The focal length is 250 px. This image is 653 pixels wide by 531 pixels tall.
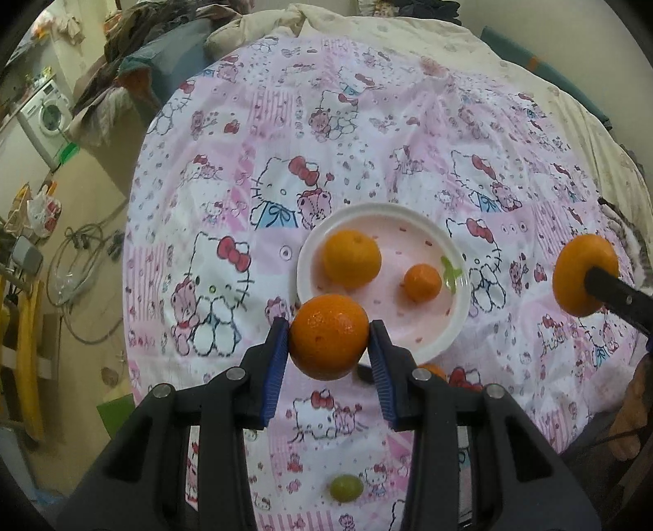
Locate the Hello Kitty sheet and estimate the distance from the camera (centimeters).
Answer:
[243,171], 33.1 centimeters

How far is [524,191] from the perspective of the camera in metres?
0.329

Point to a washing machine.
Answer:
(46, 115)

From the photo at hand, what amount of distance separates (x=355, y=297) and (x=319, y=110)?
0.345 meters

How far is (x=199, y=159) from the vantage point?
0.320 m

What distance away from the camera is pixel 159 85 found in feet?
0.870

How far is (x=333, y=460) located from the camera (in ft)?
0.631

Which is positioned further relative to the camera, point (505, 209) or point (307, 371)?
point (505, 209)

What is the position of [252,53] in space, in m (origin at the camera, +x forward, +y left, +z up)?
(0.410, 0.169, 0.485)

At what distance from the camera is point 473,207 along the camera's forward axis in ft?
1.078

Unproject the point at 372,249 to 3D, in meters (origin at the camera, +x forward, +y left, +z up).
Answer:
(0.252, -0.046, 0.016)

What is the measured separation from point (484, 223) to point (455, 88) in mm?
365

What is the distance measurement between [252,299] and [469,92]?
27.85 inches

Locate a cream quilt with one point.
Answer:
(388, 27)

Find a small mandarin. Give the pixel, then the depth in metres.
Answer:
[422,282], 0.257 metres

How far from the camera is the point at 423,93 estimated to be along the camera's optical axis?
0.424 meters

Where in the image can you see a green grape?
[345, 488]

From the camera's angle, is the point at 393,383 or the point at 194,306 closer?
the point at 393,383

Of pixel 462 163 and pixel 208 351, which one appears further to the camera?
pixel 462 163

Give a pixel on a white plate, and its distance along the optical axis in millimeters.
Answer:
[457,323], 245 millimeters

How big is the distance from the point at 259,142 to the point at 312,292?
0.265 metres

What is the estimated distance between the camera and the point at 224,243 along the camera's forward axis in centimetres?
26.8

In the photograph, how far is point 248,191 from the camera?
31.5 cm
